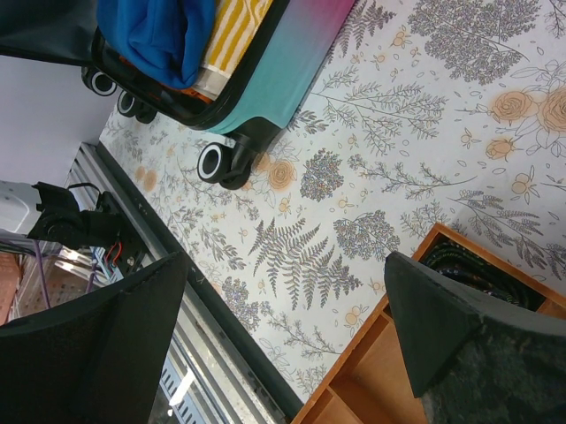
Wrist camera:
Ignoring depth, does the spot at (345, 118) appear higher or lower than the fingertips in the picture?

The spot at (345, 118) is higher in the picture.

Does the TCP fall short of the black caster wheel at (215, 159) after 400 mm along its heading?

nope

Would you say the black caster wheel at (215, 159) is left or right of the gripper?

That's left.

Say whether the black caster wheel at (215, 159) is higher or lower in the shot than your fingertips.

The black caster wheel at (215, 159) is higher in the shot.

